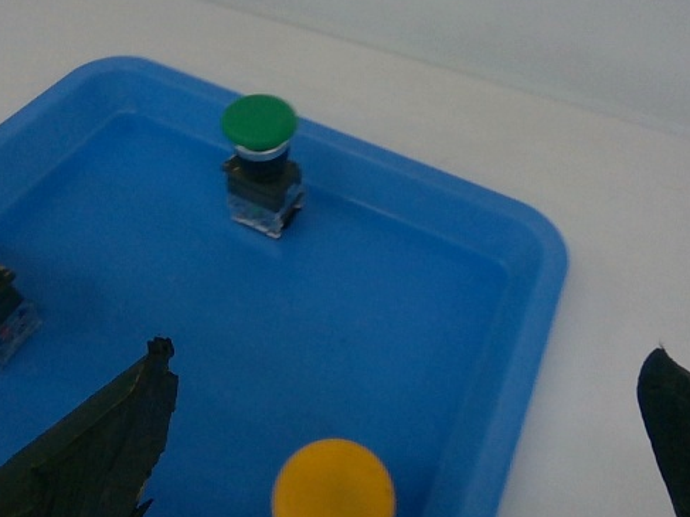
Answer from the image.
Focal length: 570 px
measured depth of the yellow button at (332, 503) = 179mm.
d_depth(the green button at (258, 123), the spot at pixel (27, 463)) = 207mm.
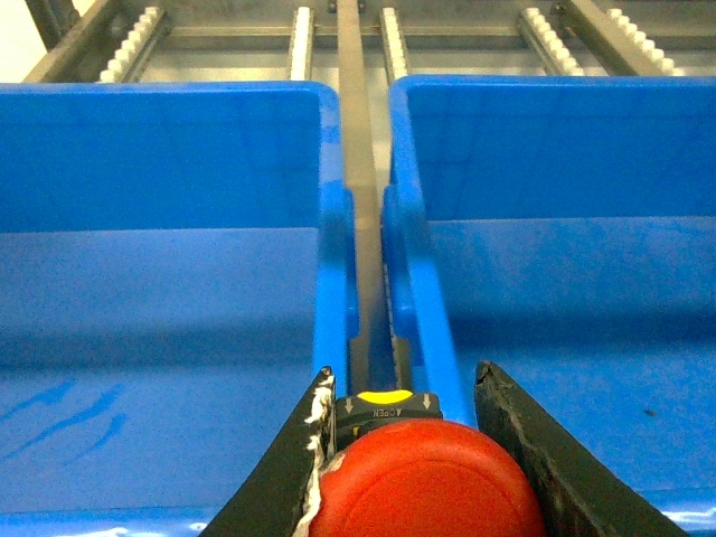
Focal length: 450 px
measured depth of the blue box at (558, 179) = 441mm.
